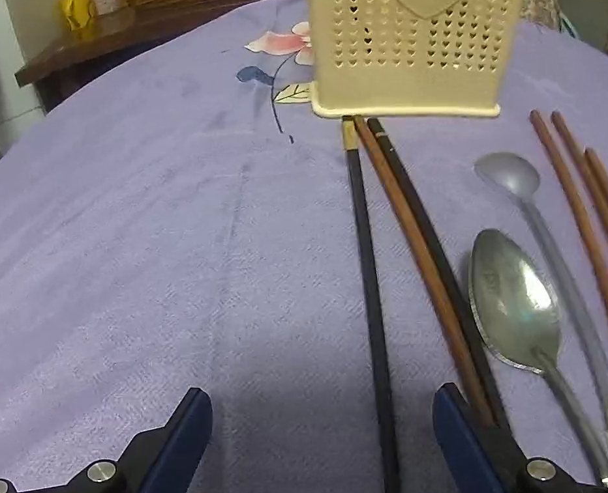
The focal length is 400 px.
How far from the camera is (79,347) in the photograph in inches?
5.63

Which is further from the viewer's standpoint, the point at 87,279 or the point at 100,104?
the point at 100,104

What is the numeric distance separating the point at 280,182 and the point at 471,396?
0.137 meters

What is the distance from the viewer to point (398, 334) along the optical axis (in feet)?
0.455

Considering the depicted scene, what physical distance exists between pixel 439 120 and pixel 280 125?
10.4 centimetres

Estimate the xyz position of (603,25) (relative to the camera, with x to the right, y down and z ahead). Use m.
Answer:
(0.850, -0.683, 0.791)

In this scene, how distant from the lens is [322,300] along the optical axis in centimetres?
15.1

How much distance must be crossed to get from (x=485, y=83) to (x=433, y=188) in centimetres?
10.6

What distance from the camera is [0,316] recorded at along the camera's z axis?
0.516 ft

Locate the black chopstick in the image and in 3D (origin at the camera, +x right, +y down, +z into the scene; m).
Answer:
(375, 331), at (0.026, 0.031, 0.140)

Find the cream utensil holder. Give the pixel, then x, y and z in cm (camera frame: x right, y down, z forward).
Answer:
[415,0], at (6.1, -14.3, 19.2)

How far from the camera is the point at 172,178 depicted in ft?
0.708

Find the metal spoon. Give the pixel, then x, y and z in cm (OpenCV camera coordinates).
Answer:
(518,308), at (7.5, 2.0, 12.5)

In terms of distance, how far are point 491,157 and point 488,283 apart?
4.30 inches

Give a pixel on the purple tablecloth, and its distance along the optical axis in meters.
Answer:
(126,275), 0.168 meters

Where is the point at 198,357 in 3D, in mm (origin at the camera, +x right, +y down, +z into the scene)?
(-39, 40, 138)

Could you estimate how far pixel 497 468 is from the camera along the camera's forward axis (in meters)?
0.069

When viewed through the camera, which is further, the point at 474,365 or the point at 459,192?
the point at 459,192

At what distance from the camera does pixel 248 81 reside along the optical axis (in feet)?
0.981

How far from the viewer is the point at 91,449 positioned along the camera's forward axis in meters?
0.113

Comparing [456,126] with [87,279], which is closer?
[87,279]
